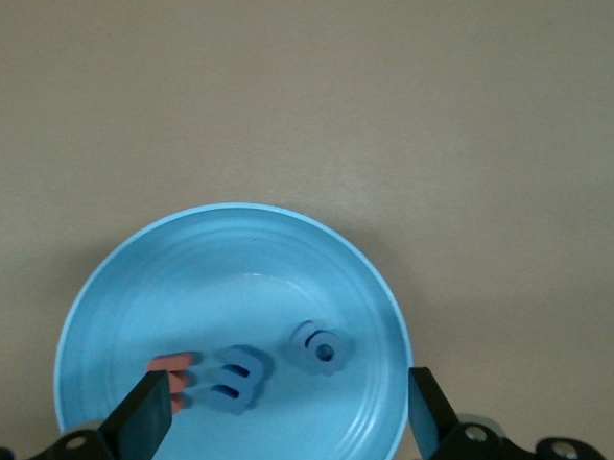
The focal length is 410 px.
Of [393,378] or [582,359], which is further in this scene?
[582,359]

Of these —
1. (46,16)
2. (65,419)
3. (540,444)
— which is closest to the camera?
(540,444)

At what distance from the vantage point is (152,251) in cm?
23.0

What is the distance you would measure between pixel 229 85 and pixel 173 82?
33mm

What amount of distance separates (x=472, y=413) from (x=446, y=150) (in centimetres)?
16.9

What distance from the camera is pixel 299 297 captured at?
0.24 metres

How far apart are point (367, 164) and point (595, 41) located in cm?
17.3

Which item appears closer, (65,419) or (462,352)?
(65,419)

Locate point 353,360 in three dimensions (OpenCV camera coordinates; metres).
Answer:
(0.028, 0.079, 0.243)

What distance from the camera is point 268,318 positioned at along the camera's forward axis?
244mm

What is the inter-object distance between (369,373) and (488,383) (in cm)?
8.2

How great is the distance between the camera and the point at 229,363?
0.24 meters

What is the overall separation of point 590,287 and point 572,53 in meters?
0.15

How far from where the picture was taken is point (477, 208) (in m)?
0.26

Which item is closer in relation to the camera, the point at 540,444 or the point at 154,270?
the point at 540,444

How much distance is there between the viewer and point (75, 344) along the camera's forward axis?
224 millimetres

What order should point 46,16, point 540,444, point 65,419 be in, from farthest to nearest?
point 46,16
point 65,419
point 540,444

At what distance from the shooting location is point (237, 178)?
248 mm

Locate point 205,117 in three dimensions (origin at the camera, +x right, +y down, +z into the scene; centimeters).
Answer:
(-6.2, -6.9, 24.7)

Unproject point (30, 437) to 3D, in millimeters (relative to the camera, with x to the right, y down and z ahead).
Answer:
(-164, 124, 243)

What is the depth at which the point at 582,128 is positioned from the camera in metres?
0.26

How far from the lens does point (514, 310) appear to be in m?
0.26

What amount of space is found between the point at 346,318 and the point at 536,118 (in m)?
0.18
